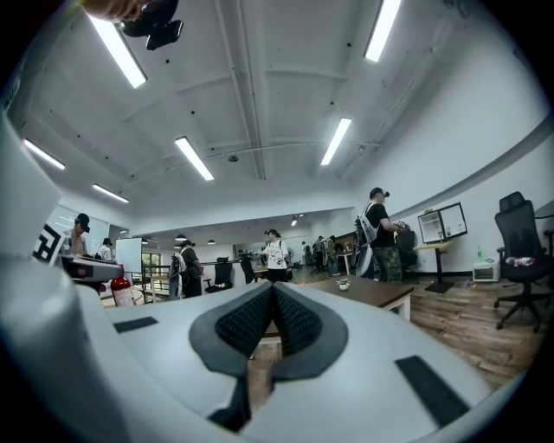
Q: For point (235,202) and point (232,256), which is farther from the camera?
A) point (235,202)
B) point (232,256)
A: B)
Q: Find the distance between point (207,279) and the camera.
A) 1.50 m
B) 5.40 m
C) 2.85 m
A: C)
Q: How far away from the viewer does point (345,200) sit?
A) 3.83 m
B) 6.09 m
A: A)
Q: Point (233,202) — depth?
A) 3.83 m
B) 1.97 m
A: A)
